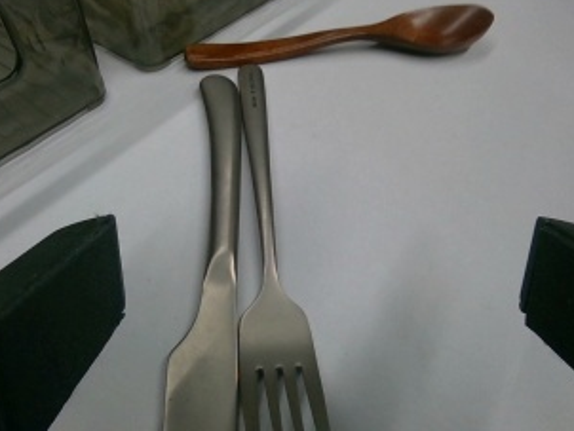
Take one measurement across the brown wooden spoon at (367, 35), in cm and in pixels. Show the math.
Physical span ≈ 17.4 cm
Opposite edges: (186, 48), (488, 27)
Span in pixels = √((488 − 186)² + (48 − 27)²) = 303 px
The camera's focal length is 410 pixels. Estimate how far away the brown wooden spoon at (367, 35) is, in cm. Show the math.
Distance from the camera = focal length × physical span / span in pixels = 410 × 17.4 / 303 = 23.5 cm
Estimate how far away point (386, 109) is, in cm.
21.2
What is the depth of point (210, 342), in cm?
12.9
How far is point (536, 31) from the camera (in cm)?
27.7
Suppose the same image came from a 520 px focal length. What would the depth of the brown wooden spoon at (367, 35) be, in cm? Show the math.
Distance from the camera = focal length × physical span / span in pixels = 520 × 17.4 / 303 = 29.9 cm
